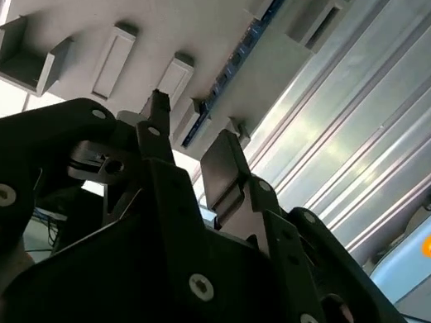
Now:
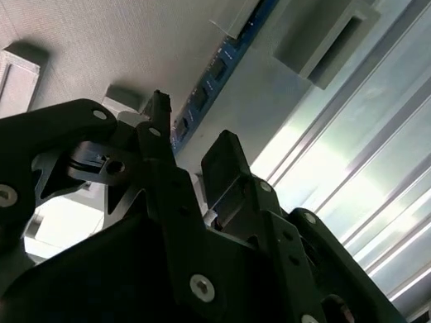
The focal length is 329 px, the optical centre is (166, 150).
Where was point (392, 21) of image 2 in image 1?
[366, 10]
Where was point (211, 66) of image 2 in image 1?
[243, 39]
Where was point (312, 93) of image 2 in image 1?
[311, 60]
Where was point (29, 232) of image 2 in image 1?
hidden
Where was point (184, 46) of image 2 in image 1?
[226, 26]
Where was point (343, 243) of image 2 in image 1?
[336, 178]
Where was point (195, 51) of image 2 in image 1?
[233, 29]
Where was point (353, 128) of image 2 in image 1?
[341, 86]
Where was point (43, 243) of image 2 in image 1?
hidden
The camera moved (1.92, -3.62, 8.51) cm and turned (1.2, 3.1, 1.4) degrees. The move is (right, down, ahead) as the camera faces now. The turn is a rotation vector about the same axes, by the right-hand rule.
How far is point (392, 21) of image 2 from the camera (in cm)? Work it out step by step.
In image 1: (366, 10)
Lens distortion: small
Corrected for the turn = (366, 10) rotated by (-1.2, -3.1, -1.4) degrees = (338, 18)
Disparity in x = 338 − 392 = -54 px
Pixels from centre = 338 − 166 = 172 px
Depth = (focal length × move right − pixels from centre × move ahead) / disparity = (329 × 1.92 − 172 × 8.51) / (-54) = (631.68 − 1463.72) / (-54) = -832.04 / (-54) = 15.4 cm
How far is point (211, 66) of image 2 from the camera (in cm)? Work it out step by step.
In image 1: (243, 39)
Lens distortion: small
Corrected for the turn = (243, 39) rotated by (-1.2, -3.1, -1.4) degrees = (221, 46)
Disparity in y = 46 − 66 = -20 px
Pixels from centre = 46 − 150 = -104 px
Depth = (focal length × move down − pixels from centre × move ahead) / disparity = (329 × (-3.62) − (-104) × 8.51) / (-20) = (-1190.98 − (-885.04)) / (-20) = -305.94 / (-20) = 15.3 cm
